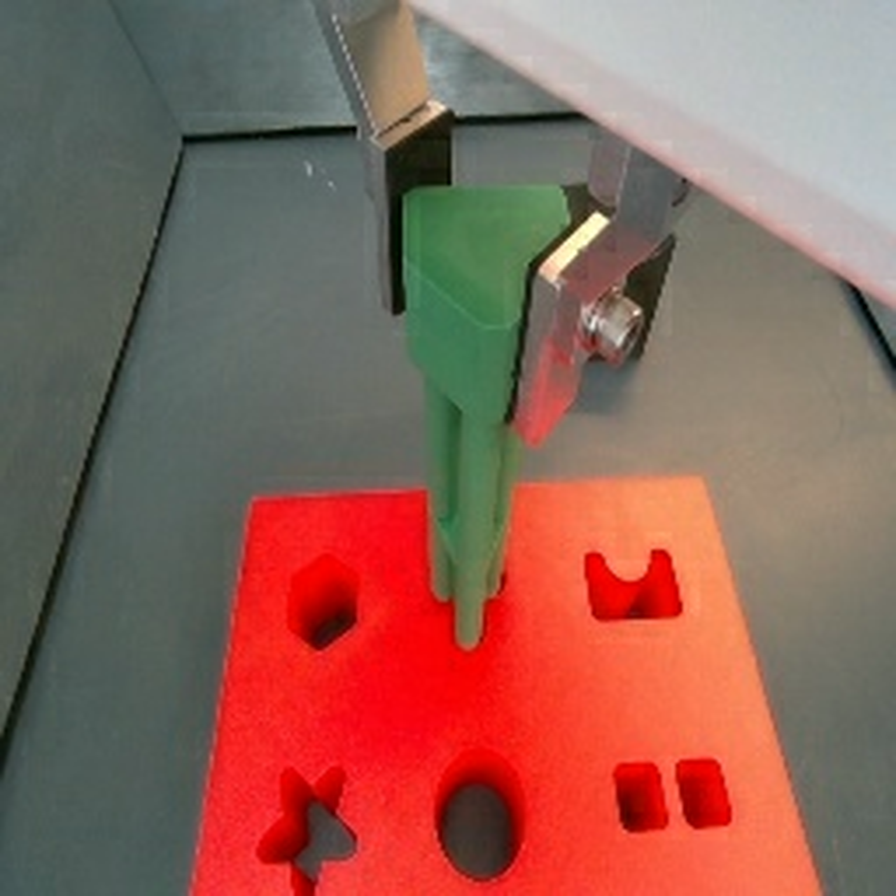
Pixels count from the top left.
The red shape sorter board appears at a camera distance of 228 millimeters.
